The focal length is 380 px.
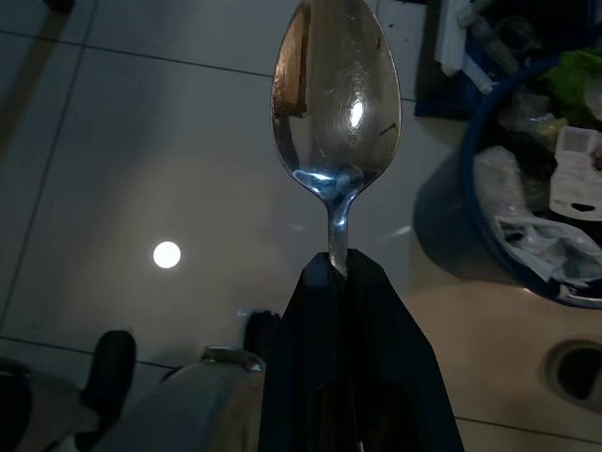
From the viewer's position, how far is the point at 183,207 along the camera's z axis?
66.4 cm

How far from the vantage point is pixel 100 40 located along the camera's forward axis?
72.1cm

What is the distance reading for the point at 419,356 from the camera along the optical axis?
69 millimetres

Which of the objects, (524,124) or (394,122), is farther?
(524,124)

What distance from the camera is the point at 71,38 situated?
720mm

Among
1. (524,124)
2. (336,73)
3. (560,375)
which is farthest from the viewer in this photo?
(560,375)

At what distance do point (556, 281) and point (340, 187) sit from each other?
14.61 inches

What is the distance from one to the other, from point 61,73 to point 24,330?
0.46m

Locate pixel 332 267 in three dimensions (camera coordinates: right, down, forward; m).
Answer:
(0.008, 0.012, 0.094)

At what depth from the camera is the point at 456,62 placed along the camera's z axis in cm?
62.8

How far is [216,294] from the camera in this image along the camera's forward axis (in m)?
0.64

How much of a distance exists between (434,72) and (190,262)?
0.54 meters

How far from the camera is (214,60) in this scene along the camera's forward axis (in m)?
0.71

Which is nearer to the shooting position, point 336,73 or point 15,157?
point 336,73

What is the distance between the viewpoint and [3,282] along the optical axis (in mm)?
641

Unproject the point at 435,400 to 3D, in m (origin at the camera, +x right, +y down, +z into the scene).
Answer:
(0.022, 0.030, 0.063)

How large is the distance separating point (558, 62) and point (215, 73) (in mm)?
536

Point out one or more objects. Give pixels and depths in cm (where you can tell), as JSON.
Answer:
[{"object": "blue bucket", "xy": [451, 227]}, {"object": "spoon", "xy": [336, 99], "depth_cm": 11.3}]
